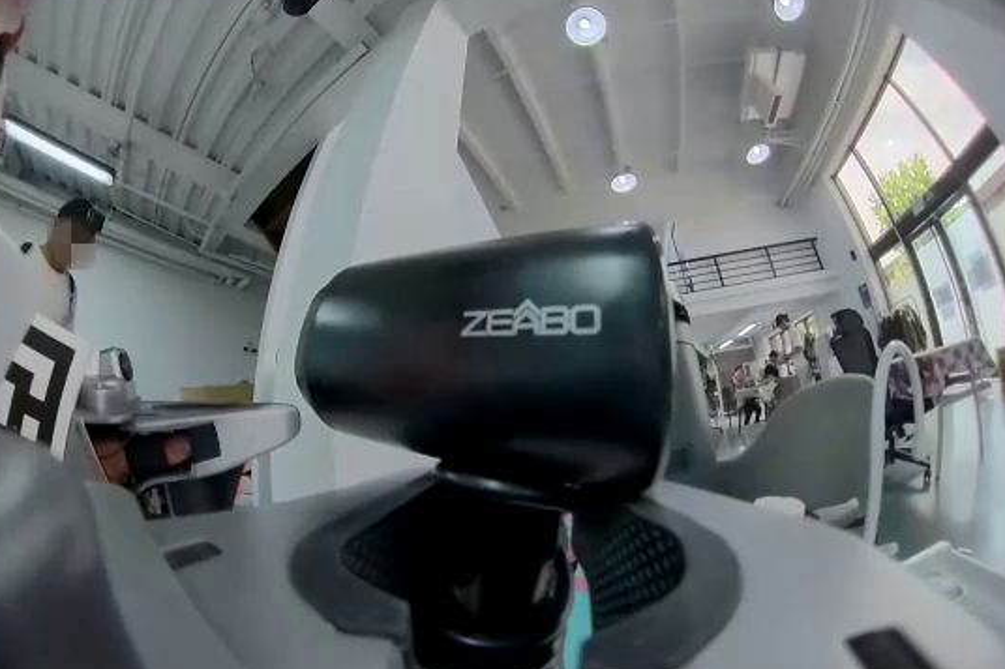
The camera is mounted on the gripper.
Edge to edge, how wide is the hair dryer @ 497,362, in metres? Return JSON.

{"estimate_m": 0.078}

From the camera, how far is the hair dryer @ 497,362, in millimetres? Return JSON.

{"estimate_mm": 77}

